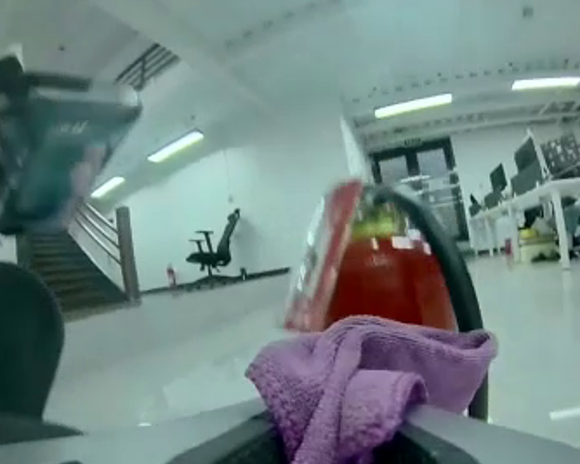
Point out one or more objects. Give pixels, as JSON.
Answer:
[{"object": "cloth", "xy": [367, 374]}, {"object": "extinguisher", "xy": [382, 271]}]

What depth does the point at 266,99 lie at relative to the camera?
3616 mm

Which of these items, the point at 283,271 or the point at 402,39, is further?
the point at 283,271

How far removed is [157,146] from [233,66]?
7.679ft

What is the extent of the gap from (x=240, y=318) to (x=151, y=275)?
3.490 metres

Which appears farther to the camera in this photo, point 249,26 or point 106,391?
point 249,26

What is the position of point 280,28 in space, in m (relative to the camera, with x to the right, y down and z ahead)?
(-0.162, -2.054, 2.364)

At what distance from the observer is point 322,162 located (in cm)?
347.5

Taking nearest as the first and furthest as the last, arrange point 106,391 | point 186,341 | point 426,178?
point 106,391 → point 186,341 → point 426,178

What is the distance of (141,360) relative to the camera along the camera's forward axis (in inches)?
53.97

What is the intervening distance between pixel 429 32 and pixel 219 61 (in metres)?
2.400

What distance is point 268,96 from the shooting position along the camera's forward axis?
11.943ft

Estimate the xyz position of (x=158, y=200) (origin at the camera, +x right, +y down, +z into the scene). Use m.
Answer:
(-2.497, -0.618, 4.885)

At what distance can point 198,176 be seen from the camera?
4432 millimetres

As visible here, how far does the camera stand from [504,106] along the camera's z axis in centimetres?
349.8

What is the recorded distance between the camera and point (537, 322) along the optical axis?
74.3 centimetres

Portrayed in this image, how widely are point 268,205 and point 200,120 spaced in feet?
5.741

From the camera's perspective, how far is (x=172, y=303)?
1.856m
